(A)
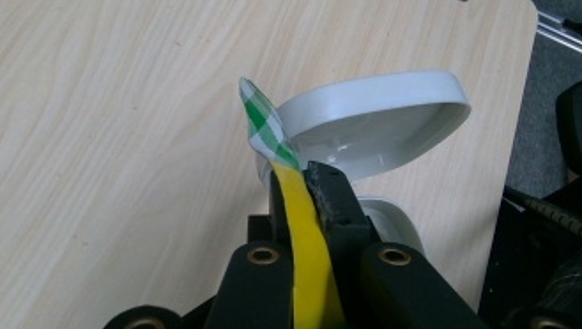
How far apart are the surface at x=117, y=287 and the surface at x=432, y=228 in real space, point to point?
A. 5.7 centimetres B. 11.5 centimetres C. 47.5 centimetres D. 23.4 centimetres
D.
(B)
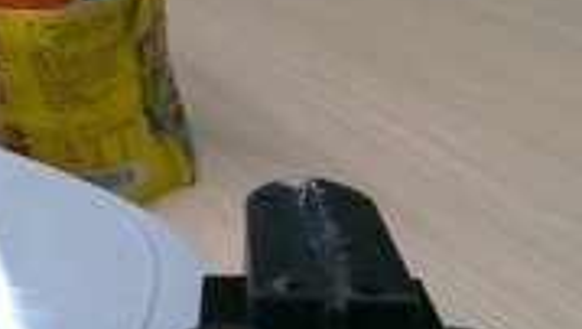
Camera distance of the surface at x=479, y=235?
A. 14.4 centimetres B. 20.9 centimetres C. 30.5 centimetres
C.
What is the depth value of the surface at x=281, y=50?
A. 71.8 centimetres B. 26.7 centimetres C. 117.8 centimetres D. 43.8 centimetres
D.
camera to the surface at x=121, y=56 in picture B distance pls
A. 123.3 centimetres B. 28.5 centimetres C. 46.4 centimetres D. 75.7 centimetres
B.
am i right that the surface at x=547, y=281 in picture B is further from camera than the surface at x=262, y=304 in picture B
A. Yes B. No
A.
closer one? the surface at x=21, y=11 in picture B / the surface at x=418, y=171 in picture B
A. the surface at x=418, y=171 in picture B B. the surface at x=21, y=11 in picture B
B.
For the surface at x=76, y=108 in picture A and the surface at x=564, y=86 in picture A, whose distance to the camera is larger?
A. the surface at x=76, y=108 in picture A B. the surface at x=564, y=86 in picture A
B.
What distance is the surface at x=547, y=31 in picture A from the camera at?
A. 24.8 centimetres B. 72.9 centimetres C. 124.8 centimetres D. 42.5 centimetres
C.
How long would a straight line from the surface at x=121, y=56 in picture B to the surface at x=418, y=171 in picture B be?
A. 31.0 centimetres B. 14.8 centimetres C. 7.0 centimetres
B.
